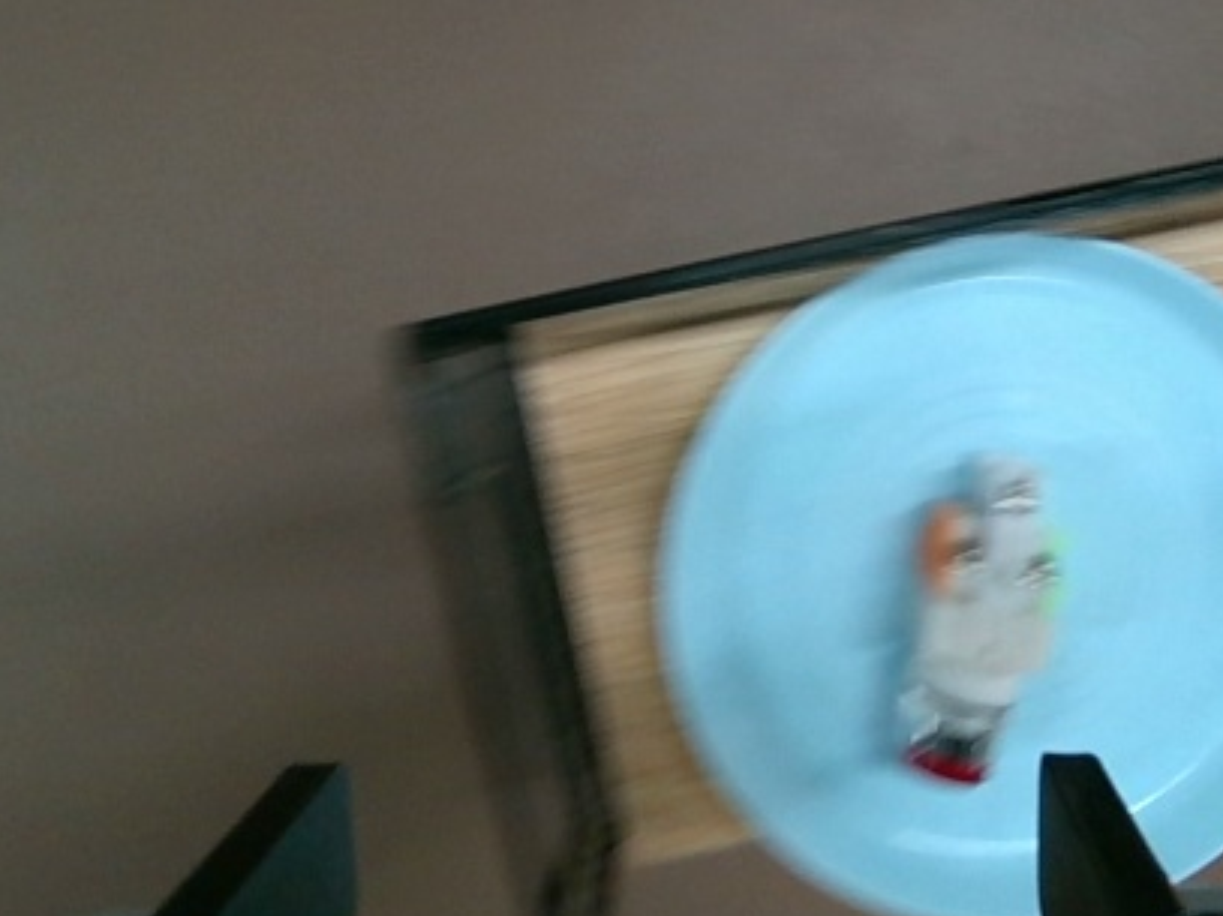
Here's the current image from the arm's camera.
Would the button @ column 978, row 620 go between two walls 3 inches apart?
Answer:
Yes
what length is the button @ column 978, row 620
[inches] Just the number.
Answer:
3.6
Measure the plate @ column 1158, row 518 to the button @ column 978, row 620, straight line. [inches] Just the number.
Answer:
2.3
